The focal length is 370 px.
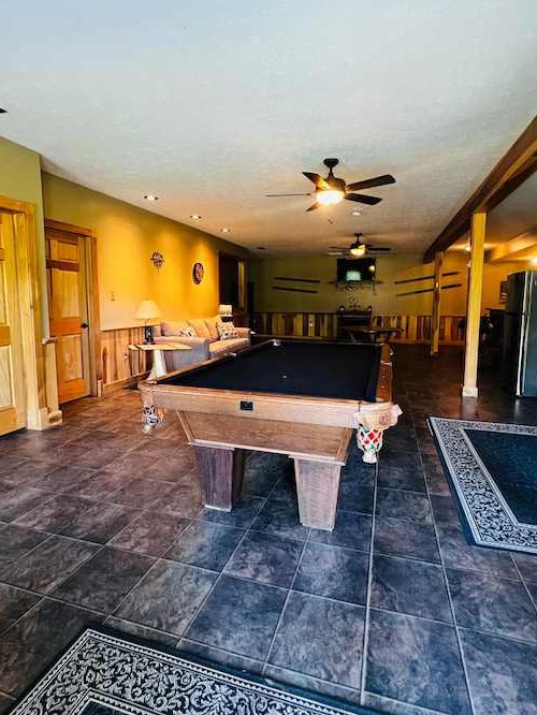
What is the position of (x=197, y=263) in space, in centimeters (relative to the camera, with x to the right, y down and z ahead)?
(-143, -193, 753)

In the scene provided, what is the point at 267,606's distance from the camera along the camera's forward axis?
1.70 meters

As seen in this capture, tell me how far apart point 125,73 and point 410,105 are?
76.0 inches

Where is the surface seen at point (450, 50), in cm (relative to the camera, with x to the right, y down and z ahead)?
(101, -171, 197)

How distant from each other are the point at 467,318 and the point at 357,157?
2.92 m

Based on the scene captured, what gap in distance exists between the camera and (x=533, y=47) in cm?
191

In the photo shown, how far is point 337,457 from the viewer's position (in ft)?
6.72

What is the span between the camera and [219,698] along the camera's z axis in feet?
4.32

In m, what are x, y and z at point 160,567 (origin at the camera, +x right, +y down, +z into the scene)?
(-0.53, 1.04, 1.94)

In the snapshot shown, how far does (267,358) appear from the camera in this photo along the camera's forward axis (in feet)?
10.9

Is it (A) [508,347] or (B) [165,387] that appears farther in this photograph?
(A) [508,347]

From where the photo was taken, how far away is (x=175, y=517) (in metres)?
2.36

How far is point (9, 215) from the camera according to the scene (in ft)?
11.5

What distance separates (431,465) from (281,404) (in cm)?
189

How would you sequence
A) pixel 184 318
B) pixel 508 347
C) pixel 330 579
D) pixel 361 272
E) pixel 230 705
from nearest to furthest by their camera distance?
pixel 230 705, pixel 330 579, pixel 508 347, pixel 184 318, pixel 361 272

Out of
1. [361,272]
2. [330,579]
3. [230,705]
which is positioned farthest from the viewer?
[361,272]

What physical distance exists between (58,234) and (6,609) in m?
4.01

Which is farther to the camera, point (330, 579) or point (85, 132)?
point (85, 132)

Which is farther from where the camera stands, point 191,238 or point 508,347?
point 191,238

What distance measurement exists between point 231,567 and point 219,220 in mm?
5751

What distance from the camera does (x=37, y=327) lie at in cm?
373

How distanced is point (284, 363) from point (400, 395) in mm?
2783

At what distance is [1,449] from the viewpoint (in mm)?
3411
